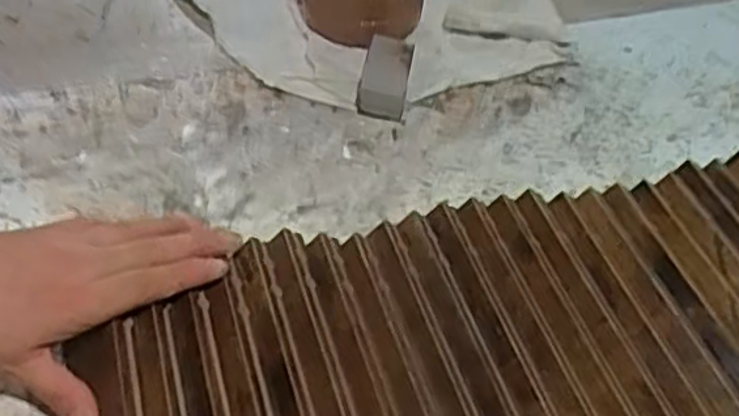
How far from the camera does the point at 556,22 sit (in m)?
0.689

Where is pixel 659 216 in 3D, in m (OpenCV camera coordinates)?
(0.184, 0.005, 0.514)

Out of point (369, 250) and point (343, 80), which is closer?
point (369, 250)

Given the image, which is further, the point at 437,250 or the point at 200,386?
the point at 437,250

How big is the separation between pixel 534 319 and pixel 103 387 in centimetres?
22.9

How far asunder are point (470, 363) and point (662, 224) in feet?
0.549

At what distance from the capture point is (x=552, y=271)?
47.7 cm

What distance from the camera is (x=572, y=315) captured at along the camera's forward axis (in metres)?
0.453

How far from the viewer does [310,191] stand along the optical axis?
0.562 meters

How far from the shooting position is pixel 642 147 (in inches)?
24.21

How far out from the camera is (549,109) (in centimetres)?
64.0

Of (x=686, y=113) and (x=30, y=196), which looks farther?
(x=686, y=113)

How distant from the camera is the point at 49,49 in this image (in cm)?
67.3

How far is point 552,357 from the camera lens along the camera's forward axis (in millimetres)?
435

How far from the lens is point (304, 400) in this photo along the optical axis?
40.7 centimetres

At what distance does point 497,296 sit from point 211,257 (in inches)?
6.37

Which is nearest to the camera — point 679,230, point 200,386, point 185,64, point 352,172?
point 200,386

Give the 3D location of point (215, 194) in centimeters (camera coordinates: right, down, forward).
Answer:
(-10.5, -0.9, 55.3)

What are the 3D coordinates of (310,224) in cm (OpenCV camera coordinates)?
(-4.0, 1.1, 54.9)

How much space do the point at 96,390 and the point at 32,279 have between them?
6.4cm

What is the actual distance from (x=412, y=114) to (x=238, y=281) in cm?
23.1

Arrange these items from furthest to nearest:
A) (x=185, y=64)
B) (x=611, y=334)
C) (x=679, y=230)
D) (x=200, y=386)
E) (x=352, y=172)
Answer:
(x=185, y=64) > (x=352, y=172) > (x=679, y=230) > (x=611, y=334) > (x=200, y=386)

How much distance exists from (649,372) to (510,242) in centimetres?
10.9
